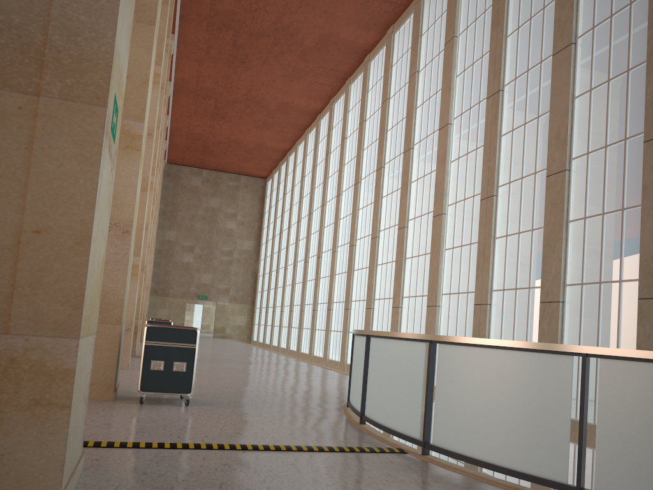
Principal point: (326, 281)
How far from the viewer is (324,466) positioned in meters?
7.13

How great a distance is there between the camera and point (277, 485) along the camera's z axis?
239 inches

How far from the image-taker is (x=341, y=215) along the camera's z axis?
34.0 metres

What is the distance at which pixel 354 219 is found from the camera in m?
31.1

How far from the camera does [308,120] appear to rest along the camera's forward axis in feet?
140

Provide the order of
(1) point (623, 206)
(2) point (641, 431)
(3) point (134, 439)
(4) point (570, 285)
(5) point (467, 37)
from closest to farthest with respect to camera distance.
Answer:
1. (2) point (641, 431)
2. (3) point (134, 439)
3. (1) point (623, 206)
4. (4) point (570, 285)
5. (5) point (467, 37)

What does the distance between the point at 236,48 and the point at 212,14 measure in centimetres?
339

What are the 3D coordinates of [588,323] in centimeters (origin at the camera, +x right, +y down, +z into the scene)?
(641, 100, 1378)

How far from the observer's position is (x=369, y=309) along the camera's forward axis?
1083 inches

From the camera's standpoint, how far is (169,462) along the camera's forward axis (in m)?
6.68

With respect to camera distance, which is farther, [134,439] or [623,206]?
[623,206]

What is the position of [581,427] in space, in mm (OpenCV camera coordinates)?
(2832, 1615, 6257)

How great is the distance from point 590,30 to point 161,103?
17193 millimetres

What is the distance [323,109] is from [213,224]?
22.8m

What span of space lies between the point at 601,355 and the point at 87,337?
5.39 m

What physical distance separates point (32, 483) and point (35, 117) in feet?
10.2

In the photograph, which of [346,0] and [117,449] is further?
[346,0]

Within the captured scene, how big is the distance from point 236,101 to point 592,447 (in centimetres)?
3409

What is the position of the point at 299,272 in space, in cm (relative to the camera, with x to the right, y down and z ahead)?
(-205, -75, 4263)

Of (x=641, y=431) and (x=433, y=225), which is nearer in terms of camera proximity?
(x=641, y=431)

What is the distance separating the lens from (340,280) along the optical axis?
32896 mm

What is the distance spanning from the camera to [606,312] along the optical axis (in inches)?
522

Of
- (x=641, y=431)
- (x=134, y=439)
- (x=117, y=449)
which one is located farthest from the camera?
(x=134, y=439)
